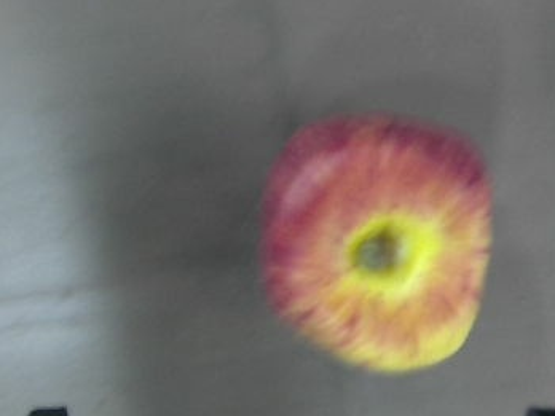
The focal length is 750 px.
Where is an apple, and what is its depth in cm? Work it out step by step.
Pixel: (377, 204)
Opposite edges: (262, 239), (489, 247)
Size in pixels = √((489 − 262)² + (247 − 239)²) = 227 px
Real size ≈ 5.8 cm
Distance from the camera = focal length × real size / size in pixels = 750 × 5.8 / 227 = 19.2 cm
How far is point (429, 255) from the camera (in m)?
0.18
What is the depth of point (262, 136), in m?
0.24
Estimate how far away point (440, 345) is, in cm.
19.1
